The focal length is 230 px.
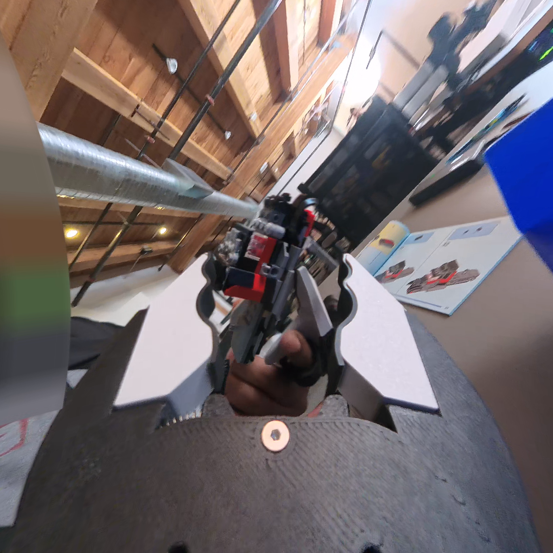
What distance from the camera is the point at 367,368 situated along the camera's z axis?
69 mm

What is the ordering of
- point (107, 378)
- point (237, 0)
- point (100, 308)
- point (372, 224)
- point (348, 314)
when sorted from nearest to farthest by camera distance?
point (107, 378), point (348, 314), point (372, 224), point (237, 0), point (100, 308)

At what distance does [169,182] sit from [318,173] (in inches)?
97.71

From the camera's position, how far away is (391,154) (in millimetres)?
928

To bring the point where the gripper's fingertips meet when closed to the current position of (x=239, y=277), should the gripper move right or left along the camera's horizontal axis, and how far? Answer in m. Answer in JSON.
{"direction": "left", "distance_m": 0.022}

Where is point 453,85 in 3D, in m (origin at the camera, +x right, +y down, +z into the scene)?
(0.756, -0.813, 0.990)

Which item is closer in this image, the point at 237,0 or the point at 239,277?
the point at 239,277

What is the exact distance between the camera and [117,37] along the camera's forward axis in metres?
2.211

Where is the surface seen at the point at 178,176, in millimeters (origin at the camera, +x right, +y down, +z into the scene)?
(-1291, -1325, 3063)

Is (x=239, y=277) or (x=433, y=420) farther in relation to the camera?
(x=239, y=277)

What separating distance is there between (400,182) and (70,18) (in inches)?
81.48

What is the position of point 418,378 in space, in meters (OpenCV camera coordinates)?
(0.041, 0.029, 0.067)

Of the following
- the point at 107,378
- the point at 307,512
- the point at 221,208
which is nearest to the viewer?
the point at 307,512

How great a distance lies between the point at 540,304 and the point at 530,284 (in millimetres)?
21

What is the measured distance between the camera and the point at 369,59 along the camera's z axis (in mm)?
3855

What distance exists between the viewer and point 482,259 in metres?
0.223

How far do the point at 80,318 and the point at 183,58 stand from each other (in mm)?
3795

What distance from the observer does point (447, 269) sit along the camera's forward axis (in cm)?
25.4

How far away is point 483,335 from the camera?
0.559ft

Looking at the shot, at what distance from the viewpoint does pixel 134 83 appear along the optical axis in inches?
104.26

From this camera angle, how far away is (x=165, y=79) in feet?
9.524

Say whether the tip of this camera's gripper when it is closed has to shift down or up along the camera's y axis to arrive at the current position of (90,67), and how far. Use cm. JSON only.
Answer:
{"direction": "up", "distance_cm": 171.0}

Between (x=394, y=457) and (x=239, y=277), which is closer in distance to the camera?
(x=394, y=457)

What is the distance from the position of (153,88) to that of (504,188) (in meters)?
3.914

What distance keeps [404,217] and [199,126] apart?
461.1 cm

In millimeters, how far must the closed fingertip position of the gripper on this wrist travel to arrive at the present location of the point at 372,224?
1044

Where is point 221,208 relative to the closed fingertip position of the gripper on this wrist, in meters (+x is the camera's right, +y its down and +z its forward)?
(-1.148, -1.406, 4.706)
